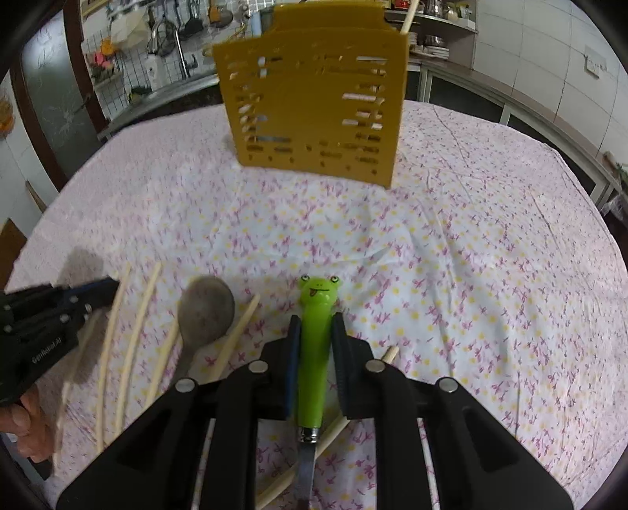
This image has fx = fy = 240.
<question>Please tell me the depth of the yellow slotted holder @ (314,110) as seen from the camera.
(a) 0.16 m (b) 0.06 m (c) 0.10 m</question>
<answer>(a) 0.16 m</answer>
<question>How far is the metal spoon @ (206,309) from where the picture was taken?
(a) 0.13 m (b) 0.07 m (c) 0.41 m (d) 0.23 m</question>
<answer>(a) 0.13 m</answer>
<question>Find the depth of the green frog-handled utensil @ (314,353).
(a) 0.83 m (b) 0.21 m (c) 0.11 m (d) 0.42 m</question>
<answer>(c) 0.11 m</answer>
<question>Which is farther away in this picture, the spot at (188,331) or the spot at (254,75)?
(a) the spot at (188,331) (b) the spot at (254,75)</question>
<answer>(b) the spot at (254,75)</answer>
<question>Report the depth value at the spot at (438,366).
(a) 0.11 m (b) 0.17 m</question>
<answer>(a) 0.11 m</answer>
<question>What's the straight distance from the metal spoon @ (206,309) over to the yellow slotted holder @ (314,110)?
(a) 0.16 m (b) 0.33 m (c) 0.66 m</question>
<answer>(a) 0.16 m</answer>
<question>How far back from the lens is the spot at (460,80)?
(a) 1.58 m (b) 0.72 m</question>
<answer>(b) 0.72 m</answer>
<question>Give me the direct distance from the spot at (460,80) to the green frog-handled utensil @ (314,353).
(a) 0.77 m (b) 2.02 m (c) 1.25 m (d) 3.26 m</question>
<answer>(c) 1.25 m</answer>
